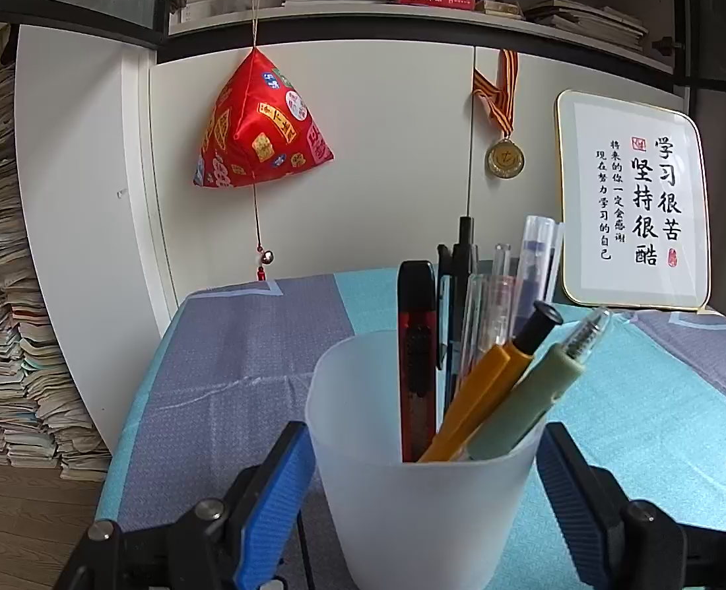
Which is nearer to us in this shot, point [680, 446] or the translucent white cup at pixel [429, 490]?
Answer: The translucent white cup at pixel [429, 490]
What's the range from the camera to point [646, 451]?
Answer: 186 millimeters
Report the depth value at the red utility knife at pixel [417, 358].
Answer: 132 millimeters
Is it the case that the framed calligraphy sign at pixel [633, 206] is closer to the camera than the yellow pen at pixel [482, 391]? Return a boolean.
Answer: False
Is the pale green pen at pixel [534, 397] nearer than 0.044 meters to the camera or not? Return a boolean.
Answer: False
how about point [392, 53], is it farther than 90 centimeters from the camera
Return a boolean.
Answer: False
